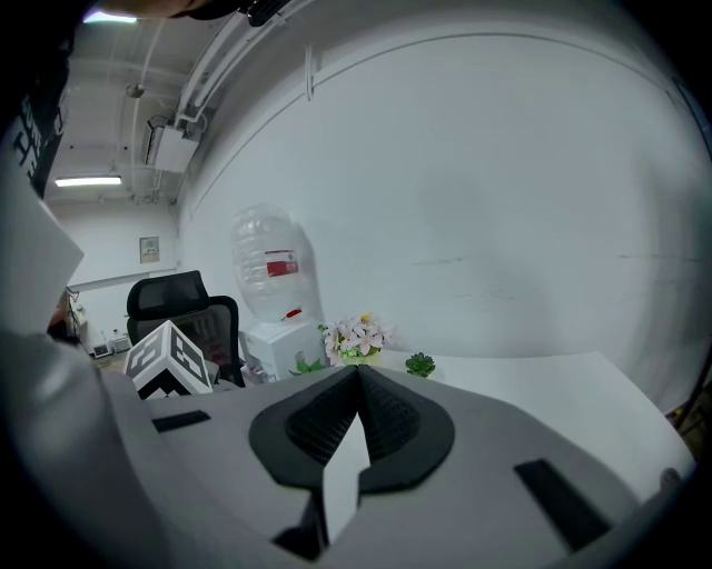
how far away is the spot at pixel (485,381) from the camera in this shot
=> 13.0 in
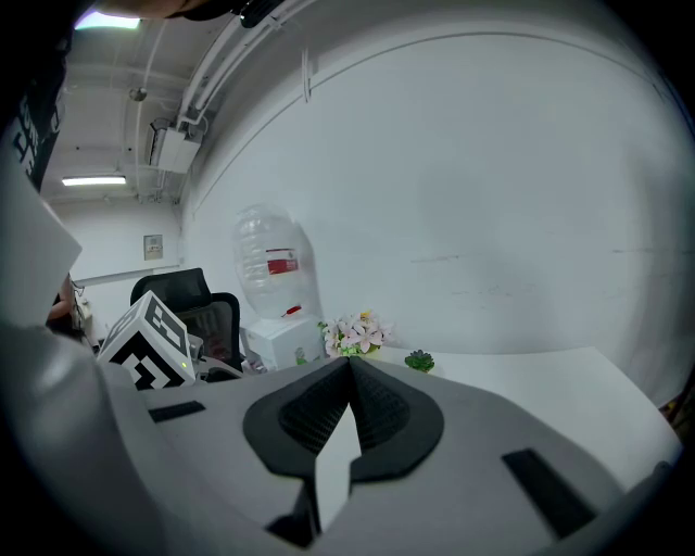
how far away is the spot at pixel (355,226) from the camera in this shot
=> 25.1 in
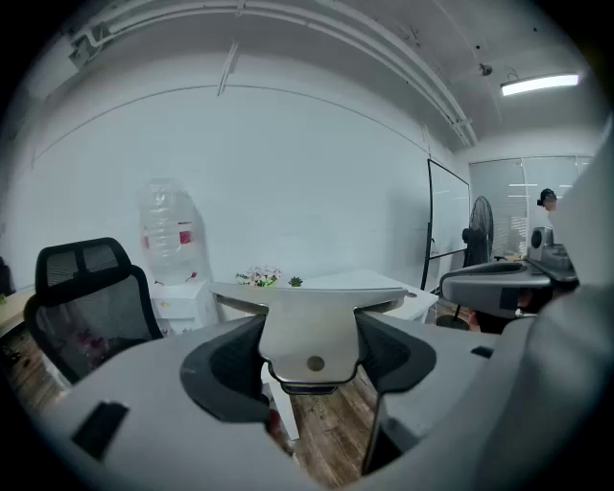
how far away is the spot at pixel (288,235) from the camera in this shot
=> 36.7 in
